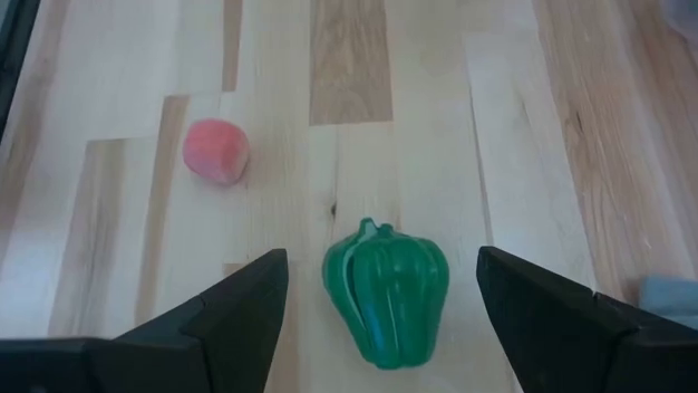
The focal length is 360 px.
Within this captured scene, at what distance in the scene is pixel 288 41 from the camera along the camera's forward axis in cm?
21.8

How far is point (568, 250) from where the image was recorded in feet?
0.559

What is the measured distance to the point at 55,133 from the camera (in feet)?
0.691

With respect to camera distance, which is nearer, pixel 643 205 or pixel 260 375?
pixel 260 375

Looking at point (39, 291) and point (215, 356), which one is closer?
point (215, 356)

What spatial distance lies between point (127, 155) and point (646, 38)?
0.297 metres

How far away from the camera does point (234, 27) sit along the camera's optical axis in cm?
22.5

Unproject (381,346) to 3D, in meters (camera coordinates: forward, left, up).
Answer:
(0.136, -0.012, -0.056)

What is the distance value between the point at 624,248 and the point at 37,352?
0.208 metres

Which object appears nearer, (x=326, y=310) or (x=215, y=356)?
(x=215, y=356)

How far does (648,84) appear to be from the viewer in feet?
0.634

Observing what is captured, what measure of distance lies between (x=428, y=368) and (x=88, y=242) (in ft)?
0.595

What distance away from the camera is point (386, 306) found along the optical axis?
13.4 centimetres

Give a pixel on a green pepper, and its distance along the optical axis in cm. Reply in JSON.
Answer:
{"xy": [388, 288], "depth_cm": 13.3}

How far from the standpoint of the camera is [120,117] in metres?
0.211

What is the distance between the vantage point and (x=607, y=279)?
165 mm

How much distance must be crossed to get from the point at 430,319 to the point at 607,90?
15.9 centimetres

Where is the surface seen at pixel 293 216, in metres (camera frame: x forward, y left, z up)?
(0.185, 0.028, -0.010)
